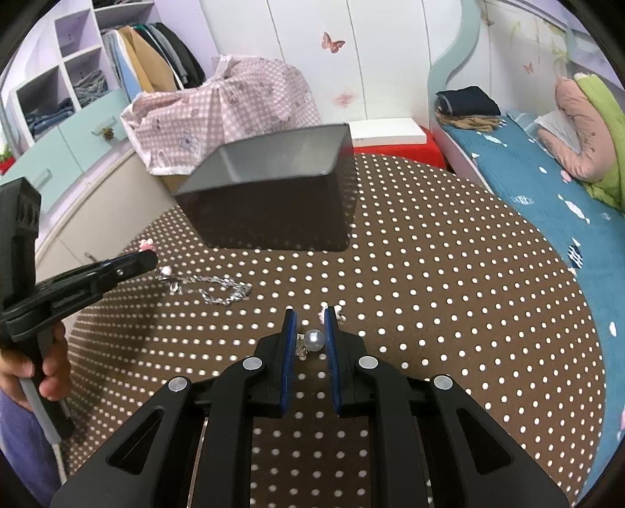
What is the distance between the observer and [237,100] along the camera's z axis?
61.3 cm

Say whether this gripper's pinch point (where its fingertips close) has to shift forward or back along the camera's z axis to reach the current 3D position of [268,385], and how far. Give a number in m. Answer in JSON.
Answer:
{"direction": "back", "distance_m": 0.058}

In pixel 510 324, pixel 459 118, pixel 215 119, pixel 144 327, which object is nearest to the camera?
pixel 510 324

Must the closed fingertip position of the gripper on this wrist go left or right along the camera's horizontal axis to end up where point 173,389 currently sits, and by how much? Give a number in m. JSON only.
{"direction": "left", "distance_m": 0.044}

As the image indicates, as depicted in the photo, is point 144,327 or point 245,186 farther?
point 144,327

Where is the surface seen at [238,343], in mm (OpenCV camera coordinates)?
(-48, 57, 156)

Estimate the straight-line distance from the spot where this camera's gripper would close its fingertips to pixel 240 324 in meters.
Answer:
0.062

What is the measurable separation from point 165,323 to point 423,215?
244 millimetres

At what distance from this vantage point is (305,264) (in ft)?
0.613

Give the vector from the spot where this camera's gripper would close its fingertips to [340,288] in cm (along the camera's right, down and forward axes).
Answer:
(2.1, -1.7, 3.7)

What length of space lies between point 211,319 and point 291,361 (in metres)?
0.109

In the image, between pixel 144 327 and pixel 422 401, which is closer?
pixel 422 401

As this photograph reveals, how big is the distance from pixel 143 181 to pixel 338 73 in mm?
1118

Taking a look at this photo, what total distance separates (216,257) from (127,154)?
873mm

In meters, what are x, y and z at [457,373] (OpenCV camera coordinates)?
(0.085, 0.064, 0.107)

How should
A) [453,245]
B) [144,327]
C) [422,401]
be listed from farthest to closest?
[144,327]
[453,245]
[422,401]

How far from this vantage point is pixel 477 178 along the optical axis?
0.706 meters

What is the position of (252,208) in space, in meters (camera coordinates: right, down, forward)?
(-0.040, -0.038, 0.172)

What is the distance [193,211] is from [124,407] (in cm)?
18.6

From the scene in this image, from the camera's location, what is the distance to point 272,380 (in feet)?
0.241

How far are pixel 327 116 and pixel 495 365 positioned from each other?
1.457 meters

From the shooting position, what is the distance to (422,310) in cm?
13.8

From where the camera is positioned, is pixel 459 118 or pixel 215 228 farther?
pixel 459 118

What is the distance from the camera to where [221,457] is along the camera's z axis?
0.132 ft

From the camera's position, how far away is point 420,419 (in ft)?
0.204

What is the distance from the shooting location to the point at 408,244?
0.175 meters

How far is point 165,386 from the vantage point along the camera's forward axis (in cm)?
6.1
